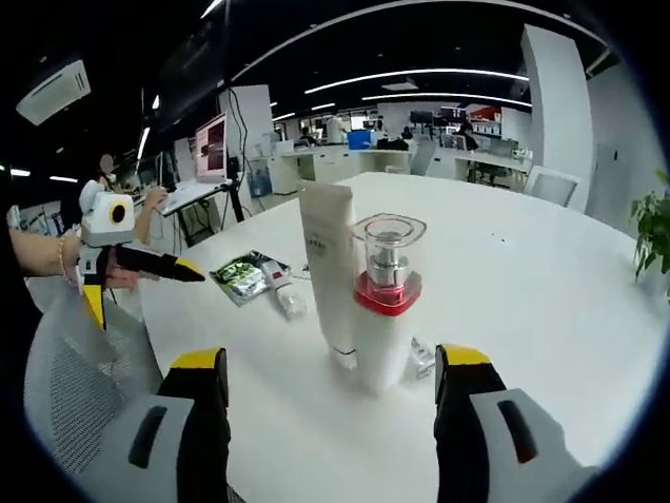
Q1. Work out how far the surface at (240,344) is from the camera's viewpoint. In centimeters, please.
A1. Looks like 25.8 centimeters.

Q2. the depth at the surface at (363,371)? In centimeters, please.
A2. It's 17.9 centimeters away.

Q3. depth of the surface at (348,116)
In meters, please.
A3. It's 5.083 meters away.

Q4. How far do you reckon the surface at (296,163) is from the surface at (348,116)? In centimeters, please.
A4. About 259.1 centimeters, straight-line.

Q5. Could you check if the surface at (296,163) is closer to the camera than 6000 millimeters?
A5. Yep.

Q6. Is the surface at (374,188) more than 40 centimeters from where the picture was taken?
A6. Yep.

